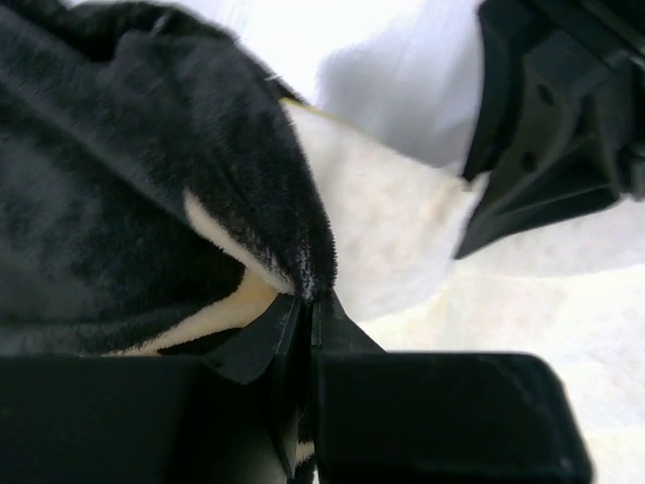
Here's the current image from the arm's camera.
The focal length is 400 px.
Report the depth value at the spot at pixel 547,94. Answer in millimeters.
115 mm
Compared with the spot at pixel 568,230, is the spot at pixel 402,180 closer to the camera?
Yes
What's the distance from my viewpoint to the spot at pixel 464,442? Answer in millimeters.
30 mm
